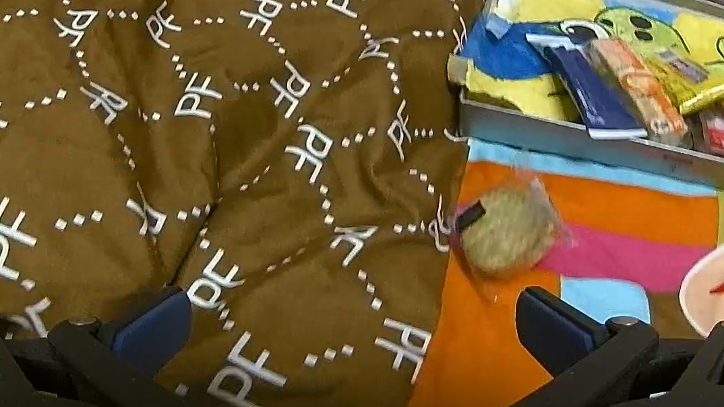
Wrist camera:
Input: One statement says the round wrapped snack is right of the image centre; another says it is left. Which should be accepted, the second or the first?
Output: The first
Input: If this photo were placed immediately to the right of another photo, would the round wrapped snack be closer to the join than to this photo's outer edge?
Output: No
